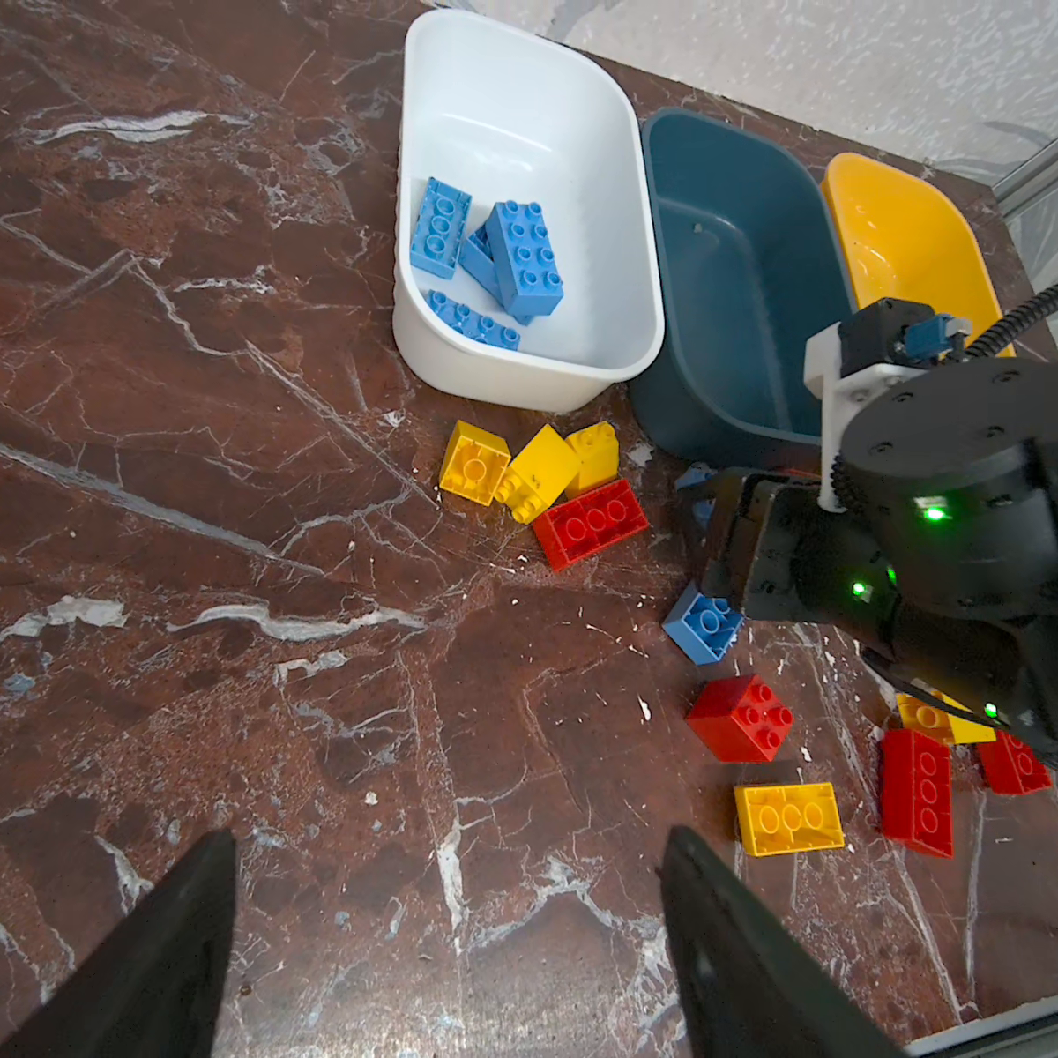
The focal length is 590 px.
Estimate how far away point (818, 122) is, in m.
0.625
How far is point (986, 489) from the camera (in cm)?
17.0
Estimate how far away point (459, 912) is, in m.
0.283
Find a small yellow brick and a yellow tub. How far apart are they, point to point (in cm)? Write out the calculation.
Small yellow brick: at (478, 453), depth ≈ 33.7 cm
Yellow tub: at (906, 240), depth ≈ 53.8 cm
Difference across the image ≈ 45.1 cm
Depth difference = 53.8 - 33.7 = 20.1 cm
Straight-line distance = sqrt(difference across the image^2 + depth difference^2) = sqrt(45.1^2 + 20.1^2) = 49.4 cm
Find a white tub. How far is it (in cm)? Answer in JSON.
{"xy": [518, 119], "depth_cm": 43.5}
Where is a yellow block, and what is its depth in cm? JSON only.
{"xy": [789, 817], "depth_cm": 33.6}
